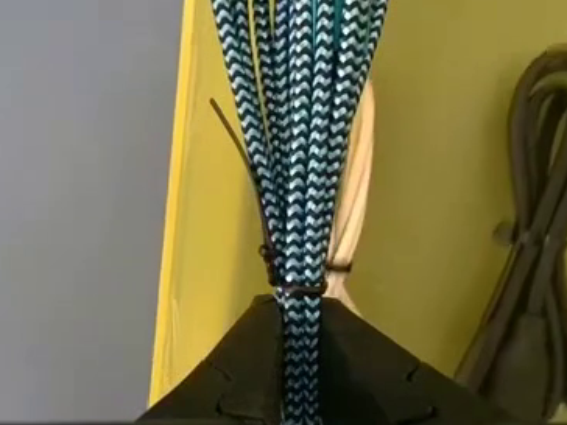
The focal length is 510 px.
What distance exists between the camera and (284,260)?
91 millimetres

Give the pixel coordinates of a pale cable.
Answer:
(355, 179)

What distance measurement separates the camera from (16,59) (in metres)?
0.175

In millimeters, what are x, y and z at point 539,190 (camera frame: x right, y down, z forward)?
(77, -6, 157)

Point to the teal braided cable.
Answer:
[295, 119]

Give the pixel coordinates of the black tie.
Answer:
(295,287)

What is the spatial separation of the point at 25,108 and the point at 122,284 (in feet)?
0.239

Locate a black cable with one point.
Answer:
(544, 242)

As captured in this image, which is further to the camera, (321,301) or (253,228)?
(253,228)

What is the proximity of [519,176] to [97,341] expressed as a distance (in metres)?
0.161

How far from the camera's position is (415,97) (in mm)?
166

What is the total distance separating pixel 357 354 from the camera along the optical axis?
77 millimetres

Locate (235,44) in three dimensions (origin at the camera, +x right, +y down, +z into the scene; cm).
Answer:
(-0.9, -3.1, 9.3)

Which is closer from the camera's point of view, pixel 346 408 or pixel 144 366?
pixel 346 408

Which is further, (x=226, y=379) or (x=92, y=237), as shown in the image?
(x=92, y=237)

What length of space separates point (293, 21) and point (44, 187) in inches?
5.19

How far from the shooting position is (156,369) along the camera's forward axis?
19.1cm

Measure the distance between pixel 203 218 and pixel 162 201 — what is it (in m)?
0.016

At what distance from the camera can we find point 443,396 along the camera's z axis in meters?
0.064

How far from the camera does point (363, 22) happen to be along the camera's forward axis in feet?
0.297

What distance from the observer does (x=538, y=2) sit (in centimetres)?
15.8
